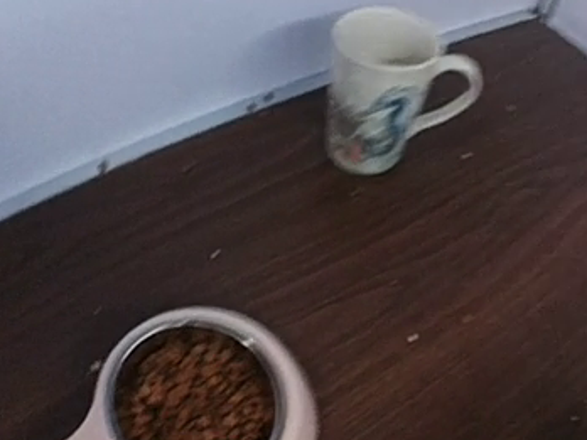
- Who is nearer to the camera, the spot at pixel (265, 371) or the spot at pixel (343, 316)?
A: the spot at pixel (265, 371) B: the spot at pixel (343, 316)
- A
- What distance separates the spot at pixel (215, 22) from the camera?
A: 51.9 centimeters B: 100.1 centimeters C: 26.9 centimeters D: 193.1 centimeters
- A
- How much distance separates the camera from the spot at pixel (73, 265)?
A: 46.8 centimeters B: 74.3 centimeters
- A
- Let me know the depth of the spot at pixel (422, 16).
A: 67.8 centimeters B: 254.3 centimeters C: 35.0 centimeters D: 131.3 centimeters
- A
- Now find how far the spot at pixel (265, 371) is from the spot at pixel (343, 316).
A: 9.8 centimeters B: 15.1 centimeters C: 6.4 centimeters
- A
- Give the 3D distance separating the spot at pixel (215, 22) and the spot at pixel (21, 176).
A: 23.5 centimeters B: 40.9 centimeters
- A
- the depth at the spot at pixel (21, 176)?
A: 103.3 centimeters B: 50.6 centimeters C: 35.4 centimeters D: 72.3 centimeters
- B
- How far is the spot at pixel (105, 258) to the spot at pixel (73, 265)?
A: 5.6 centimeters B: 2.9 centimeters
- B
